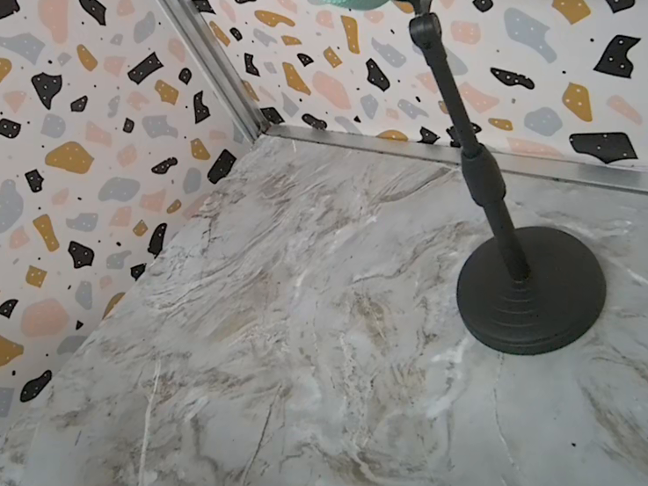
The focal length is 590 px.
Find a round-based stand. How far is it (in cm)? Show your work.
Pixel: (524, 317)
Opposite edges: (462, 315), (599, 267)
Size in pixels = sqrt((599 - 462)^2 + (315 - 267)^2) = 145 px
Actual size: about 11.2 cm
Distance = focal length * actual size / size in pixels = 590 * 11.2 / 145 = 45.6 cm
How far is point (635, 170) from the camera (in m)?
0.547
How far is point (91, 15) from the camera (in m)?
0.796
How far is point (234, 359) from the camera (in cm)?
61.9
